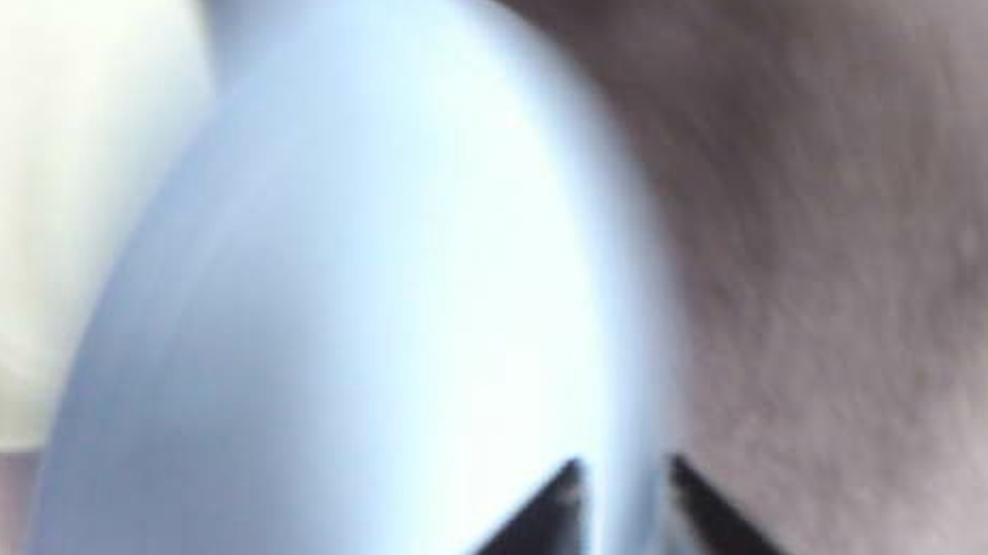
**Question:** If I push the green plate at column 33, row 107 from its right side, will it move away from the centre or toward the centre of the photo?
Options: away from the centre | toward the centre
**Answer:** away from the centre

**Question:** On a centred gripper, which side is a bumper pad against the green plate at column 33, row 107 least needed, left or right?
Options: left | right
**Answer:** right

